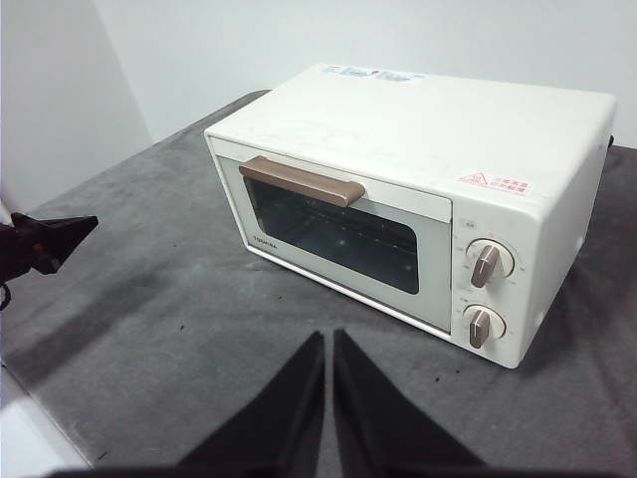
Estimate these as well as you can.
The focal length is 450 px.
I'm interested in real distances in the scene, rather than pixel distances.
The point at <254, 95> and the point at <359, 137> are 81.9 centimeters apart.
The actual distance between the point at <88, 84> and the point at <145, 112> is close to 20.4 centimeters.
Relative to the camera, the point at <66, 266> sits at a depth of 68.5 centimeters.
